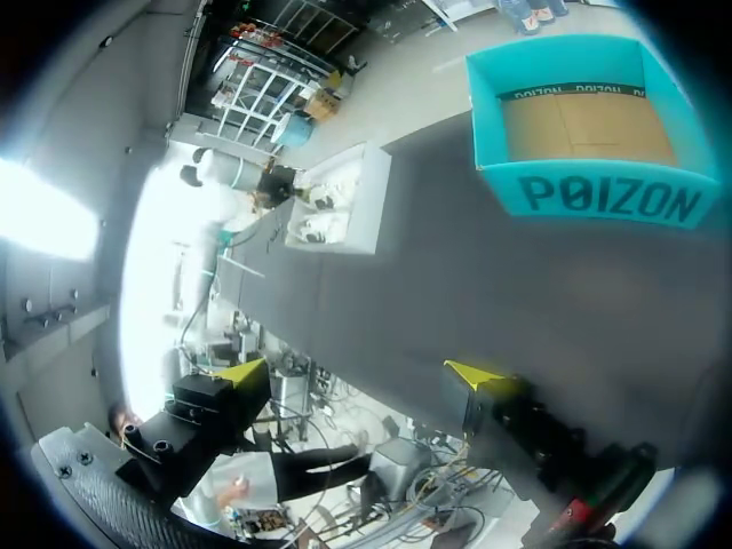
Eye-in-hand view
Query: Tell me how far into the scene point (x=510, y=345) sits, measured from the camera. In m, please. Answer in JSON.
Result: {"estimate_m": 0.326}
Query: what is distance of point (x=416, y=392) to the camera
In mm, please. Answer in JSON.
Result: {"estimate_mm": 449}
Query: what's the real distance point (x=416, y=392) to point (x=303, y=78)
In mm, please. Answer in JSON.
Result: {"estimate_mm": 3601}
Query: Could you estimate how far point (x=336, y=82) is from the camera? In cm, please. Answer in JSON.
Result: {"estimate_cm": 251.1}
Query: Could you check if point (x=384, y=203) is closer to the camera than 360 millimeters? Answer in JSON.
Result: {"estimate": false}
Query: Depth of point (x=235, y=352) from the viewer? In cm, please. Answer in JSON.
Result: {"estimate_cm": 326.7}
